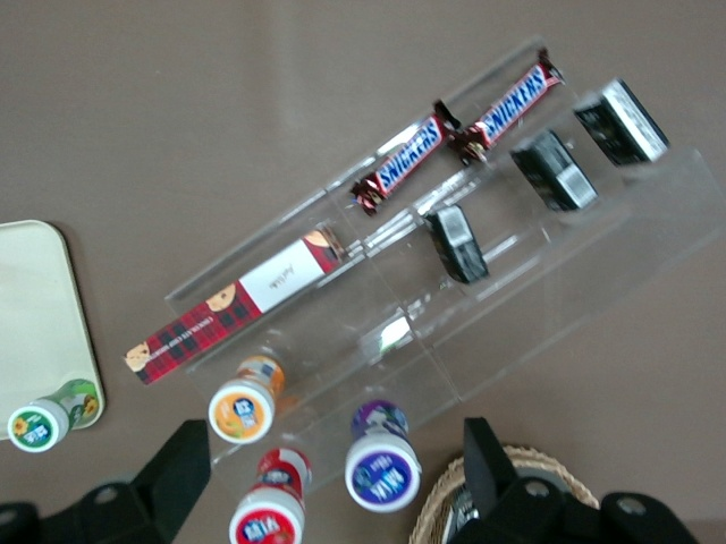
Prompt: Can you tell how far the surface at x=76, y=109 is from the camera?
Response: Roughly 50.4 cm.

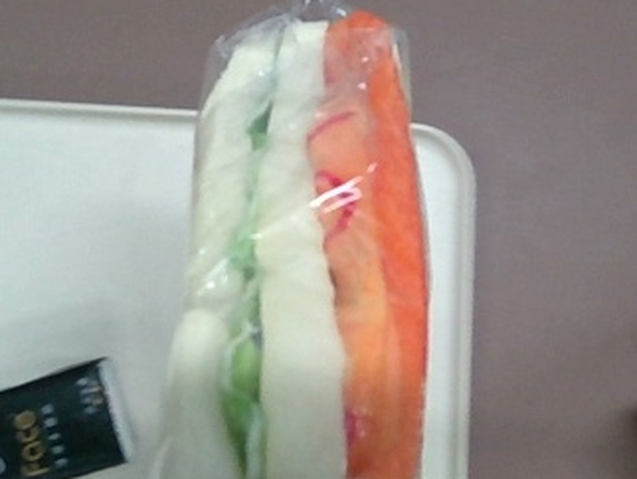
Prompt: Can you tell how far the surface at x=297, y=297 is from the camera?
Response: Roughly 10.6 cm.

